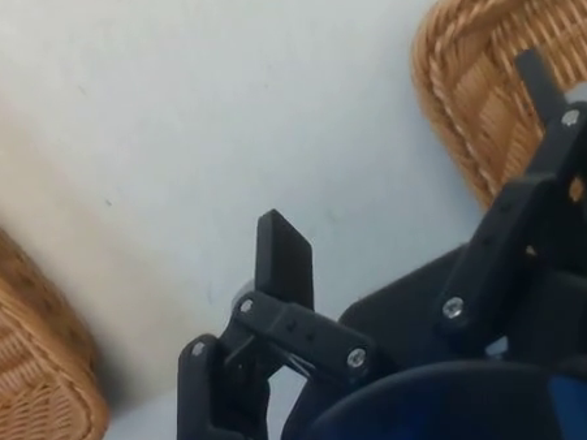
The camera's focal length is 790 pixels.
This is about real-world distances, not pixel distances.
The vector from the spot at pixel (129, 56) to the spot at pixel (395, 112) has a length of 0.15 metres.
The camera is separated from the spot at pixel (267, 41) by 0.42 metres.
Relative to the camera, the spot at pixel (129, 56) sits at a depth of 0.44 metres.
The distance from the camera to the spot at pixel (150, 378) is 0.54 metres.
